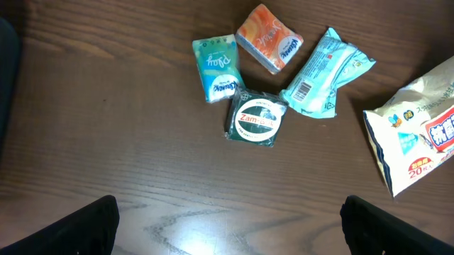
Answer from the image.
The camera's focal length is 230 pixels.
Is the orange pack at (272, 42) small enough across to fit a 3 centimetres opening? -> no
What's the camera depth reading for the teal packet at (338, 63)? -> 28.9 centimetres
